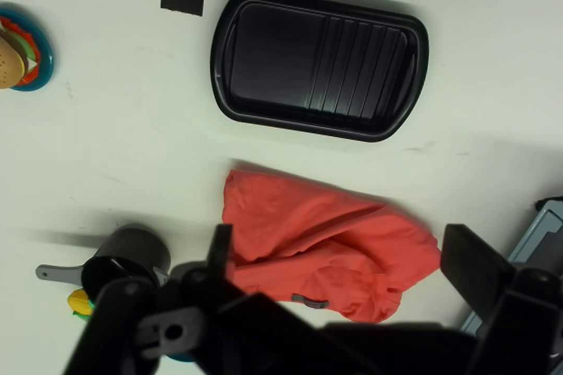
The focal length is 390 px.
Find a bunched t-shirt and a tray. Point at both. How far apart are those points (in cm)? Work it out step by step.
Bunched t-shirt: pixel (324, 237), depth ≈ 54.5 cm
Tray: pixel (314, 65), depth ≈ 47.5 cm
Difference across the image ≈ 22.1 cm
Depth difference = 54.5 - 47.5 = 7.0 cm
Total distance = √(difference across the image² + depth difference²) = √(22.1² + 7.0²) = 23.2 cm
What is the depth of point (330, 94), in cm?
49.3
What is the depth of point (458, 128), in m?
0.52
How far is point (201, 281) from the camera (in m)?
0.11
